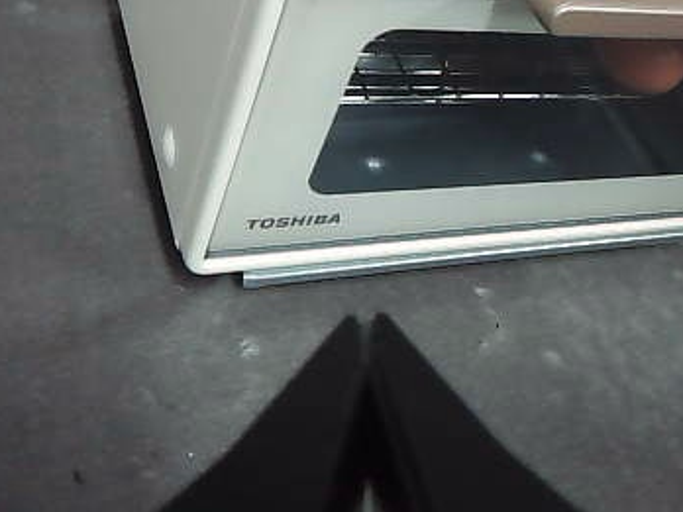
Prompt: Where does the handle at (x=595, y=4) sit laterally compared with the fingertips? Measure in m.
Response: Right by 0.070 metres.

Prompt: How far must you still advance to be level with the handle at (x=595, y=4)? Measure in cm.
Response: 16.7 centimetres.

